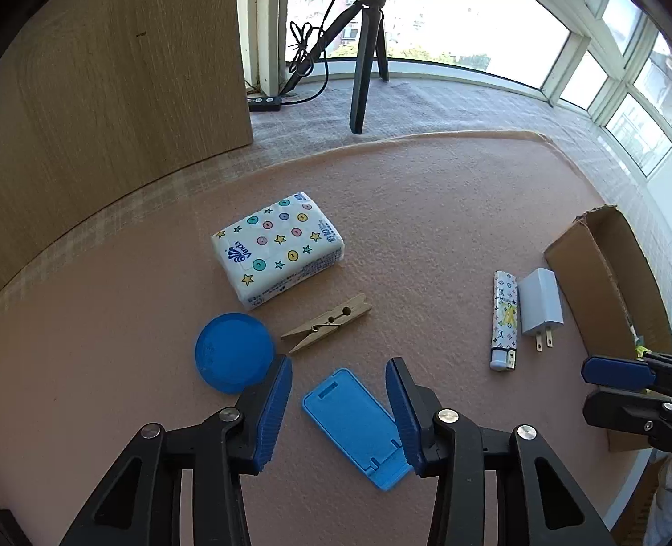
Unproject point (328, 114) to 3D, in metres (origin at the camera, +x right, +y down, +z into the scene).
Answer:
(-0.010, -0.195, 0.297)

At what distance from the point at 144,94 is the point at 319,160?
182 millimetres

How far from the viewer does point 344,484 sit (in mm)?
129

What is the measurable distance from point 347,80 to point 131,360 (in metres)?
0.449

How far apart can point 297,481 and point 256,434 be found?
96 millimetres

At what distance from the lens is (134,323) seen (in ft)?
0.527

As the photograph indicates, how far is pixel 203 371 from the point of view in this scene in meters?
0.141

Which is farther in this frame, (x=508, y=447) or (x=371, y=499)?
(x=371, y=499)

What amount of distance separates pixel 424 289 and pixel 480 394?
89 mm

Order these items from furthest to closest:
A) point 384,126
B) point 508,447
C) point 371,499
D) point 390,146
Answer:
point 384,126
point 390,146
point 371,499
point 508,447

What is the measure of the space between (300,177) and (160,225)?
13.1cm

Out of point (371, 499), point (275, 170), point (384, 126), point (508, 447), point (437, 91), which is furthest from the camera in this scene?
point (437, 91)

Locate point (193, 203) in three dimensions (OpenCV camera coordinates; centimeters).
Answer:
(-12.3, -6.2, 21.0)

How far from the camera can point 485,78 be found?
0.459m

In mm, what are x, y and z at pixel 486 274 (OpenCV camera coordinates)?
(127, -1, 207)

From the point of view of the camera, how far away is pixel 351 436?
14.0cm

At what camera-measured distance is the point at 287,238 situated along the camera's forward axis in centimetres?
16.9

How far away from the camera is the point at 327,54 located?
34.4cm

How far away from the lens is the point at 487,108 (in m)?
0.392

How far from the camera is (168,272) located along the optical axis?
0.182 m

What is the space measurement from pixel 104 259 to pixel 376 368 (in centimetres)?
24.5

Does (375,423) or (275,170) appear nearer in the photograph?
(375,423)

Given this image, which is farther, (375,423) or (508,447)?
(375,423)
